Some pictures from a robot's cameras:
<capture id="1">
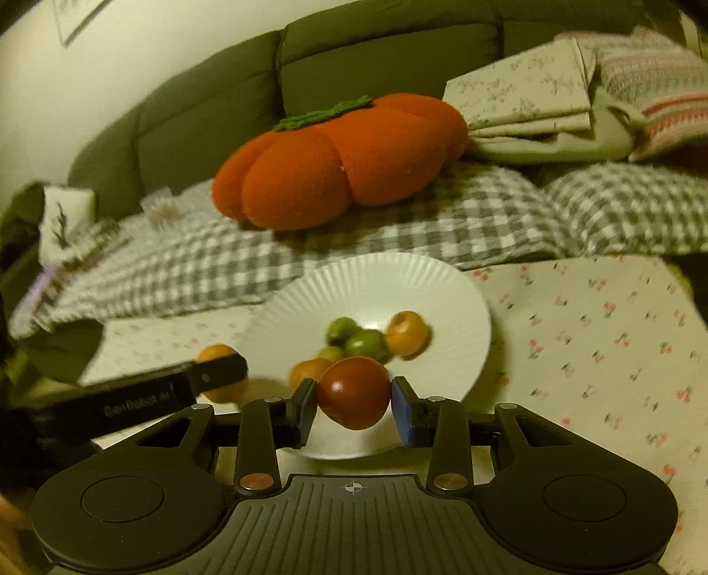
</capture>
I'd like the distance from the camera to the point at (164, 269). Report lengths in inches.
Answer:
17.1
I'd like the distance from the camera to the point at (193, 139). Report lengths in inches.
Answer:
32.0
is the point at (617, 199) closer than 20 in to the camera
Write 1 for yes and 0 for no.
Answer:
1
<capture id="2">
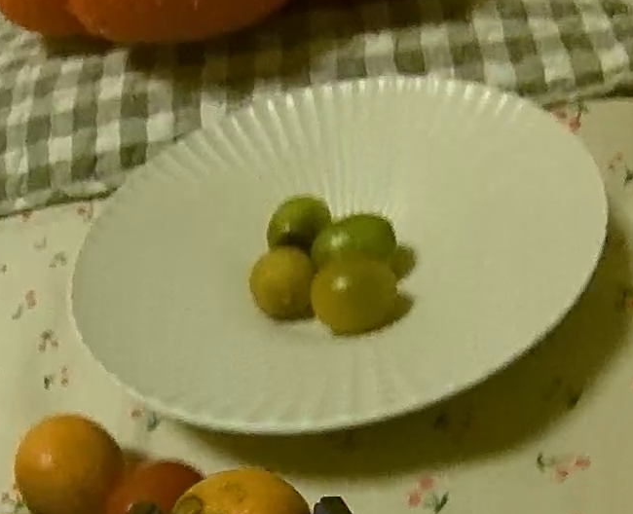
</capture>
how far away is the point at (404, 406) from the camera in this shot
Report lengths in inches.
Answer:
7.8
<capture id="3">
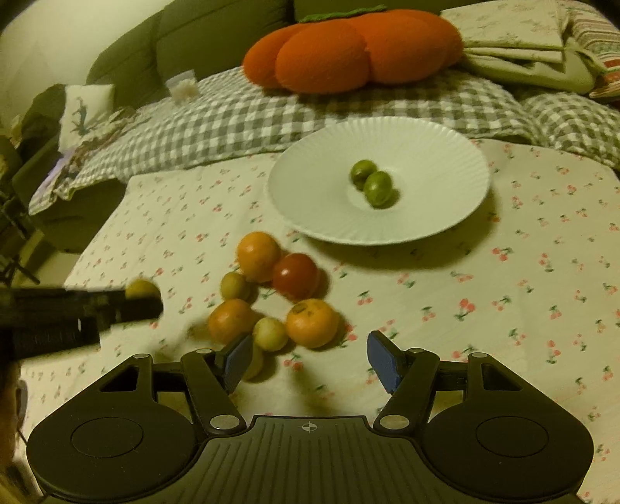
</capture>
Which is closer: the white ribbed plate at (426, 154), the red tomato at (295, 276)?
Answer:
red tomato
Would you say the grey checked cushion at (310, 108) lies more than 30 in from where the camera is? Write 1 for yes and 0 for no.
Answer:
0
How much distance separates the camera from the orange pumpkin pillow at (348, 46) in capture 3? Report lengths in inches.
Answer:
10.9
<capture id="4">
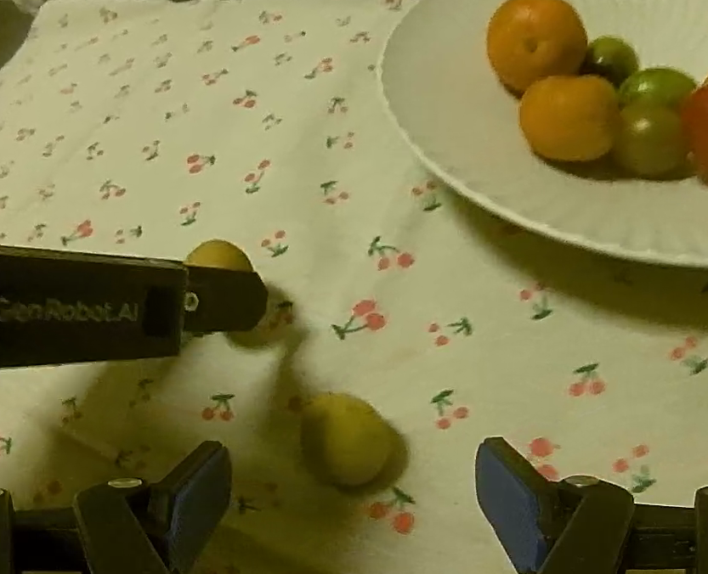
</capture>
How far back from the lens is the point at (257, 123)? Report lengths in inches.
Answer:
11.6
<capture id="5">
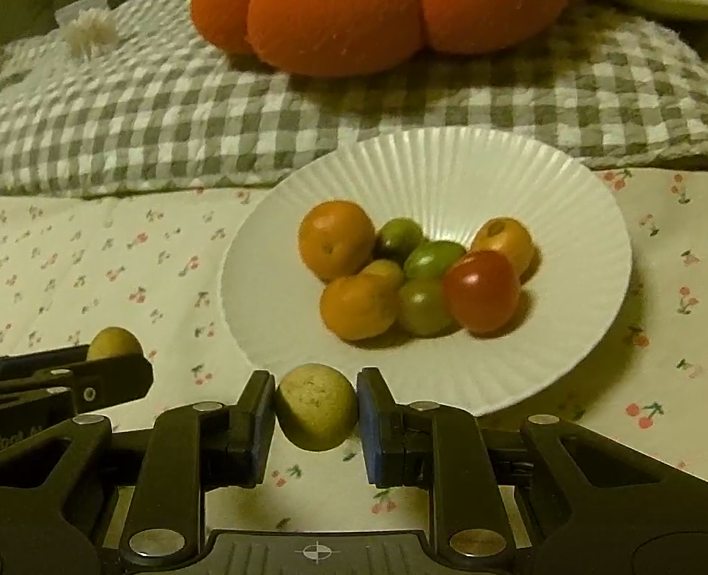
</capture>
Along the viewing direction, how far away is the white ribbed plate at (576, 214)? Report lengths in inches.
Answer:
10.8
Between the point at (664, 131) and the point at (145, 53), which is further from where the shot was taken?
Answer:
point at (145, 53)
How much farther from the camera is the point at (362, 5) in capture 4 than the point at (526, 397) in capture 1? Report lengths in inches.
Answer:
5.4
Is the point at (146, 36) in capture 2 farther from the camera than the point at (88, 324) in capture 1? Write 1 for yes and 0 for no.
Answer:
0
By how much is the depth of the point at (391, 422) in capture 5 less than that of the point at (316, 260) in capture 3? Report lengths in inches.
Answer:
5.7
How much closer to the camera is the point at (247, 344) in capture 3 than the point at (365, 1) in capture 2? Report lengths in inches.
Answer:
11.5
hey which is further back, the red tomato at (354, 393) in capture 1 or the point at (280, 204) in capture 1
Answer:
point at (280, 204) in capture 1
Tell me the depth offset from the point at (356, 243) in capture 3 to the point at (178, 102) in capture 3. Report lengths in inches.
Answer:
14.0
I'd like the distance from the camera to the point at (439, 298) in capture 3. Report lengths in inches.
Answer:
7.6
